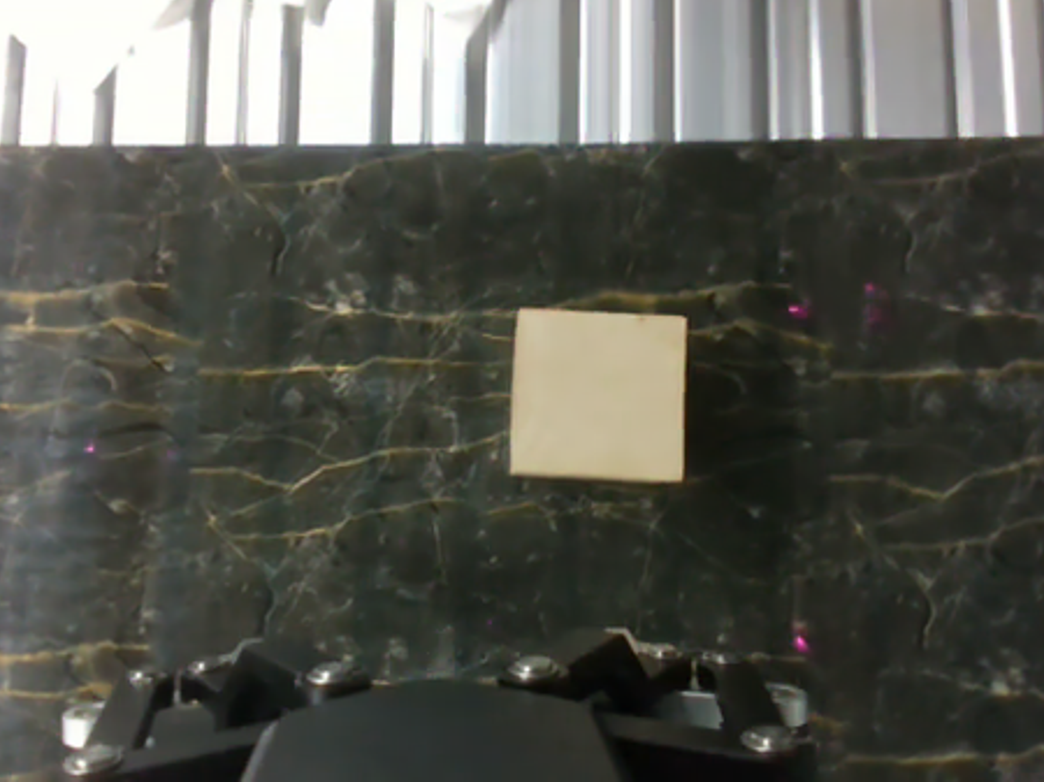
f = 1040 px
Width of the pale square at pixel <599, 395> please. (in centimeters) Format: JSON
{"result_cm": 6.1}
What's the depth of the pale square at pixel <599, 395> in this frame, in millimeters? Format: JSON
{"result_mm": 368}
